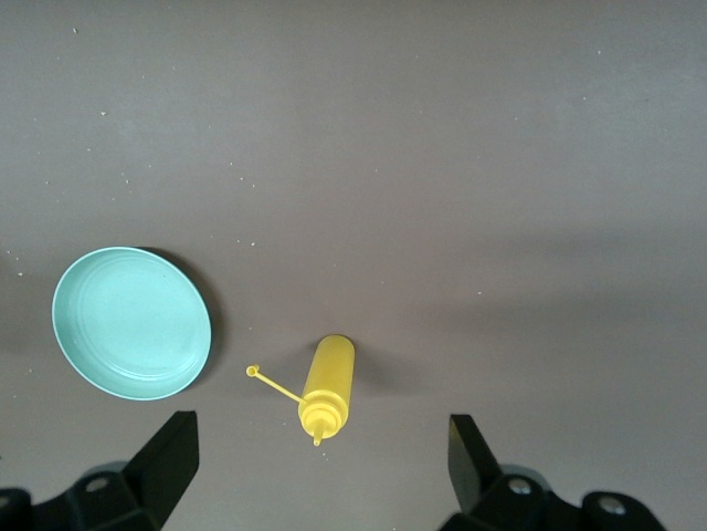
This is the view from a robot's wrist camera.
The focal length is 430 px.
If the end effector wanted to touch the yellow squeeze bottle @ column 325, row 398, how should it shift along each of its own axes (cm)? left 1.6, down 8.8, forward 22.3
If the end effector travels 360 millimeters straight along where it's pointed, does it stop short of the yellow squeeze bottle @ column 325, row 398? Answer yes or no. No.
